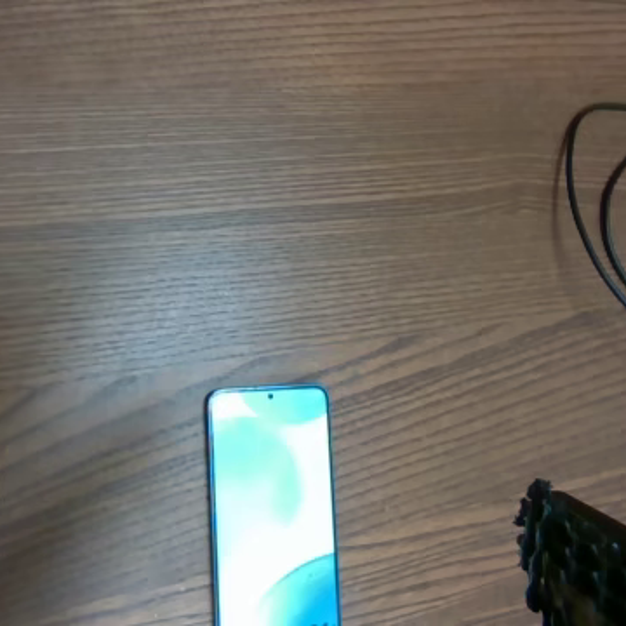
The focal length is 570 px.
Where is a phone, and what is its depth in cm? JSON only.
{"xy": [277, 572], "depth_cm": 32.8}
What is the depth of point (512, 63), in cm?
43.3
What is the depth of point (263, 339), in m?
0.349
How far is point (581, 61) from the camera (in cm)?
45.5
